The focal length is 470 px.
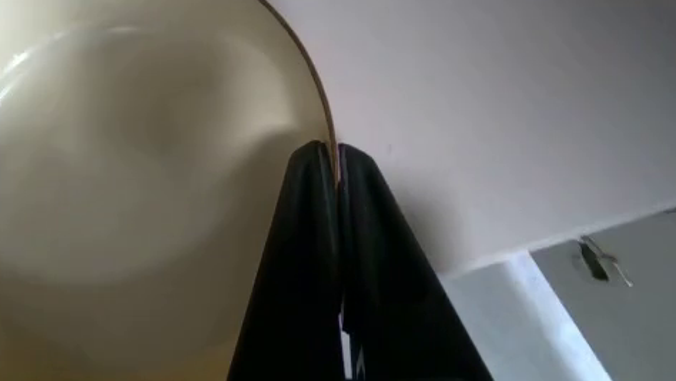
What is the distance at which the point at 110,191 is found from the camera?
0.156m

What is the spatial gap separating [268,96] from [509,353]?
423 mm

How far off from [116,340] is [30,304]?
0.031 metres

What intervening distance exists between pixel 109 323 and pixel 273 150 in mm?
79

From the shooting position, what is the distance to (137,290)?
0.152m

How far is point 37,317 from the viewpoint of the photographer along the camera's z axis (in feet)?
0.482

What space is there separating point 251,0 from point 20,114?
0.092m

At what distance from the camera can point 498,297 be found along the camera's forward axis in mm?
483

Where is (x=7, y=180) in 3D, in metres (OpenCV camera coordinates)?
(-0.114, -0.003, 0.152)

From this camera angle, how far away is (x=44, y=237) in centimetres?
15.2

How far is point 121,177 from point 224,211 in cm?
3.9

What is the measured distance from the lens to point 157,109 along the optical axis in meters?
0.156

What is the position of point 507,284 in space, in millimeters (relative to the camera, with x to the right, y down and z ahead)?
(166, 93, 484)

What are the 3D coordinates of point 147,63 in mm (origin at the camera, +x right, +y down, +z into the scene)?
(-65, -44, 154)

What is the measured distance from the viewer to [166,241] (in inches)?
6.11

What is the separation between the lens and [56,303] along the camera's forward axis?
0.149m

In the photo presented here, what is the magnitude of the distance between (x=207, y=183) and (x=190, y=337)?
0.165 ft

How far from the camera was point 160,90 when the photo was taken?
15.5cm
